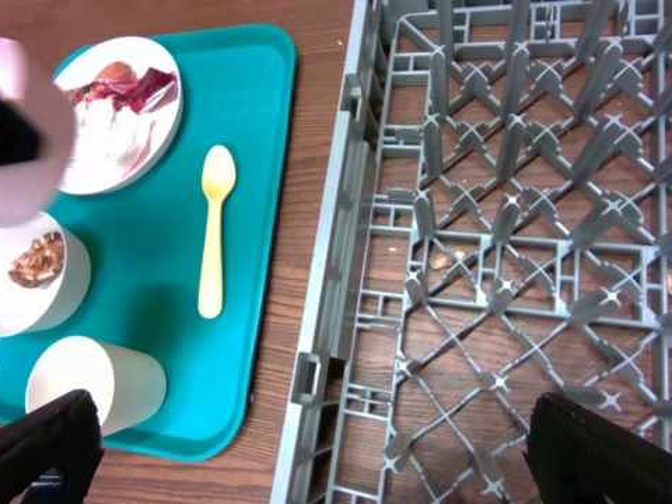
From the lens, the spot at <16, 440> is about 68 millimetres away.
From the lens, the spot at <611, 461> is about 72 millimetres away.
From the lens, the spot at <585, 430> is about 79 millimetres away.
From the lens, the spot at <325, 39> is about 447 millimetres away.
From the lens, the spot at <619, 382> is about 306 millimetres away.
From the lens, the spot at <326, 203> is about 289 millimetres away.
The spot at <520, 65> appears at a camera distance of 311 millimetres.
